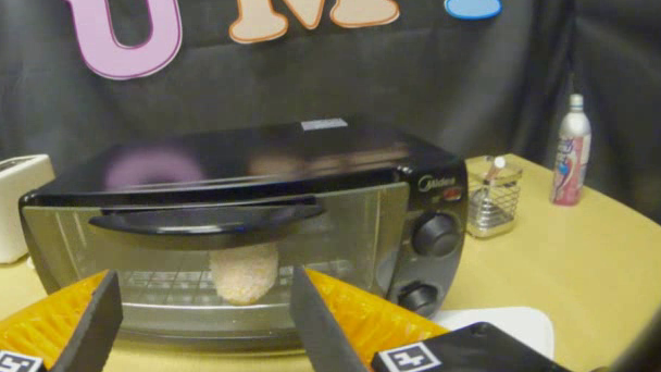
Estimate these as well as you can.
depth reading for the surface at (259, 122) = 683mm.
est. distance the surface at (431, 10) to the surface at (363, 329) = 723mm.
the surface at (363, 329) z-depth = 111mm.
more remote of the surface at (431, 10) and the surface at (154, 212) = The surface at (431, 10).
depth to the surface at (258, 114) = 676mm.
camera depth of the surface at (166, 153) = 312mm.
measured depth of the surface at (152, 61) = 604mm.
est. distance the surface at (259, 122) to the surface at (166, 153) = 387mm.
